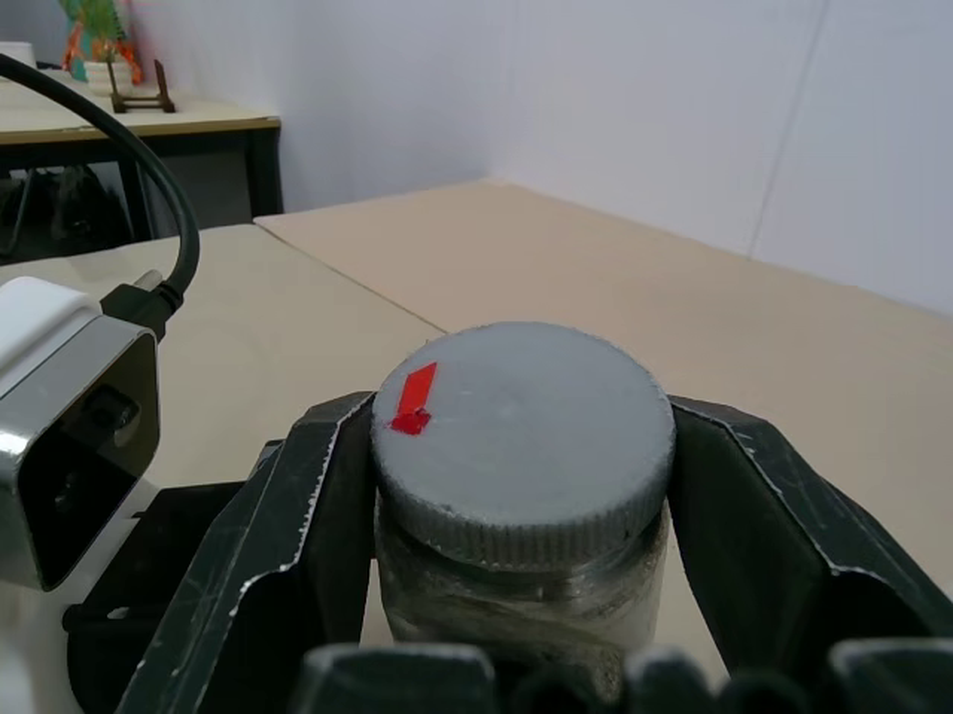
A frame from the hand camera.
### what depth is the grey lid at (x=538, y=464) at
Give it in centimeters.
Approximately 8.1 centimeters.

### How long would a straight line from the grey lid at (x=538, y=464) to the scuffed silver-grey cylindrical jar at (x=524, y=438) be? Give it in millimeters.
Approximately 5 millimeters.

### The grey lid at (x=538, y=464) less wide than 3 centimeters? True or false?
False.

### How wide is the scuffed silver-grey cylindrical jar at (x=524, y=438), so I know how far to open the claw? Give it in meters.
Approximately 0.042 meters.

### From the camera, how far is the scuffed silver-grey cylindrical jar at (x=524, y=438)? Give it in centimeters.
Approximately 8.5 centimeters.

